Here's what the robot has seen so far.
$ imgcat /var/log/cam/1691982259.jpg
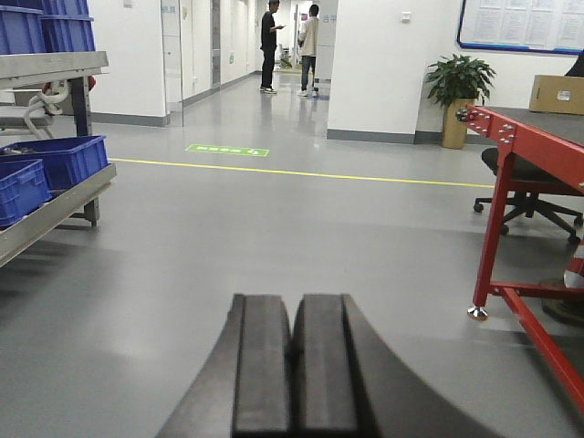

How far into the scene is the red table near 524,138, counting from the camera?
149 centimeters, roughly.
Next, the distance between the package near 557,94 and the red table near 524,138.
That's roughly 56 centimeters.
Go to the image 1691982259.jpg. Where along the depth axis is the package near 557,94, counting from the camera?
It's about 187 centimeters away.
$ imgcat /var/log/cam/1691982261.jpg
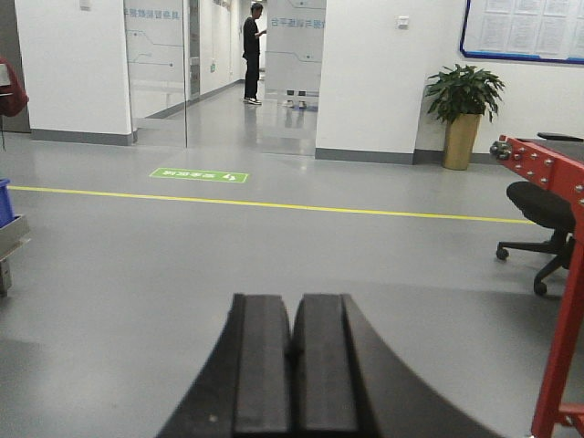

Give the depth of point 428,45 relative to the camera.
Approximately 390 centimeters.
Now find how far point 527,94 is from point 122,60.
They're about 371 centimeters apart.
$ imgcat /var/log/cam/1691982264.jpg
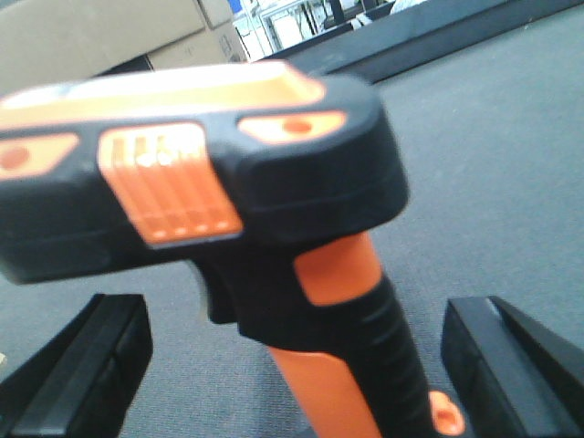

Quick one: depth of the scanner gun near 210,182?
10 centimeters from the camera.
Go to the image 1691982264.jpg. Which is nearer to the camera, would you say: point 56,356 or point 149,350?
That's point 56,356.
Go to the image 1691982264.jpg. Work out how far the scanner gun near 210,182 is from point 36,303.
Straight line: 43 centimeters.
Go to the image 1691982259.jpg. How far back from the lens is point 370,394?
It's 8 centimeters away.
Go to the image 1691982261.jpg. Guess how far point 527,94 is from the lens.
The camera is 417 centimeters from point 527,94.
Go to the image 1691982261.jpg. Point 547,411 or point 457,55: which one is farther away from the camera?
Point 457,55 is further.
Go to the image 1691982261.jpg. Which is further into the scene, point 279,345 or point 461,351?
Farther: point 461,351
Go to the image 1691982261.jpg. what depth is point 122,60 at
That's 409 centimeters.
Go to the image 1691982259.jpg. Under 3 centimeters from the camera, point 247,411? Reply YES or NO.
NO
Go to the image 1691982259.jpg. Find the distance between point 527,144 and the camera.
146 centimeters from the camera.
